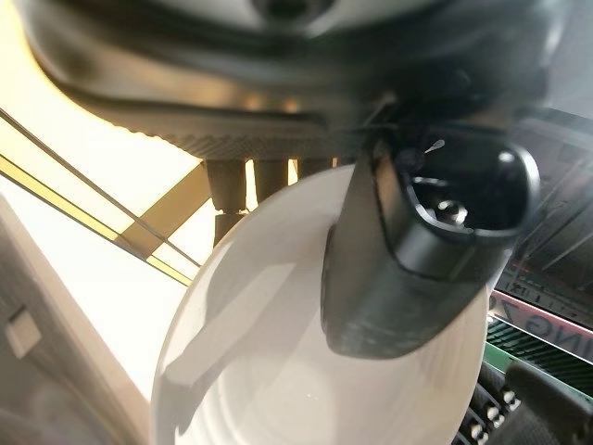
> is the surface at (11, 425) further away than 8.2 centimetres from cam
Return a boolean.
true
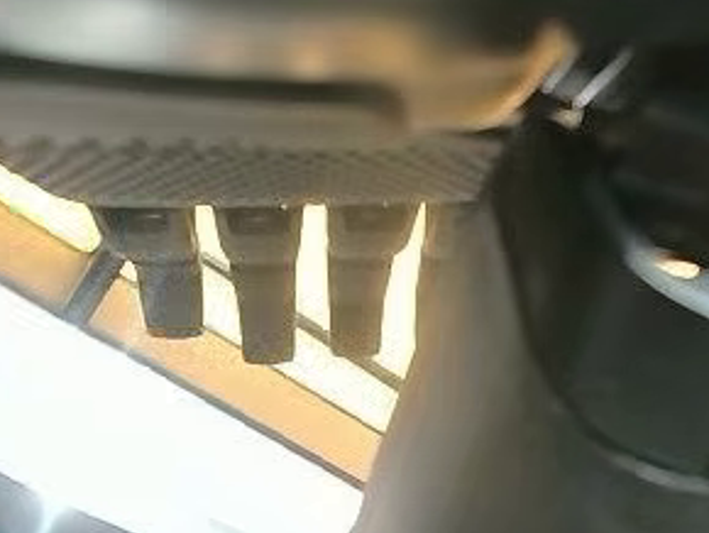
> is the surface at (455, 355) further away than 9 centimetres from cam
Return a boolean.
false
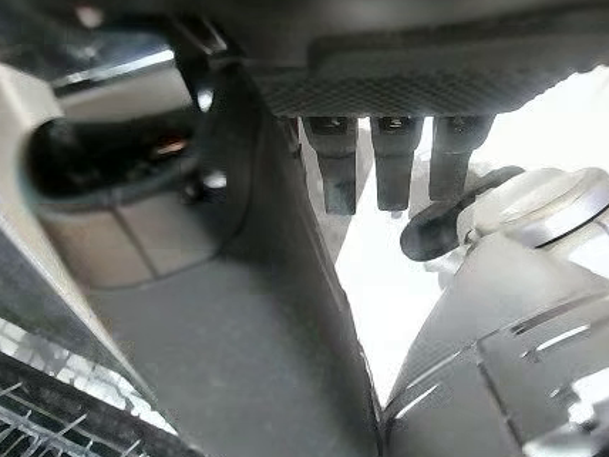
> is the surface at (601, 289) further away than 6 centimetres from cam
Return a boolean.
true
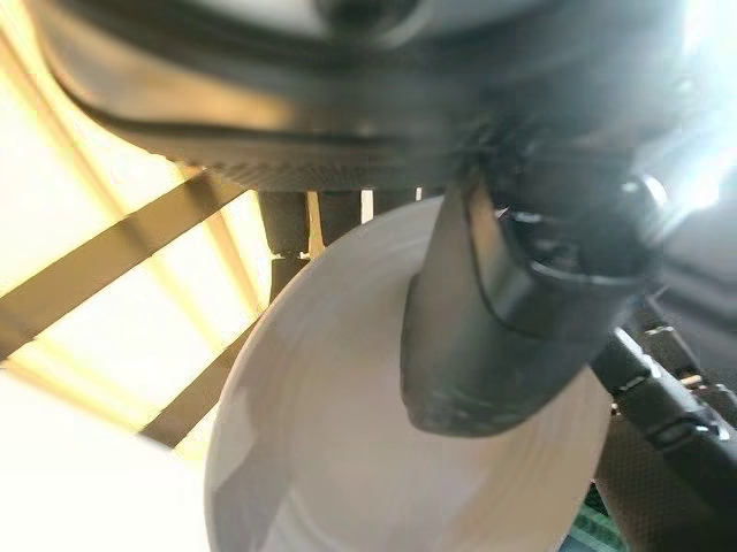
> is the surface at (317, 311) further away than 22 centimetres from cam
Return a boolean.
false
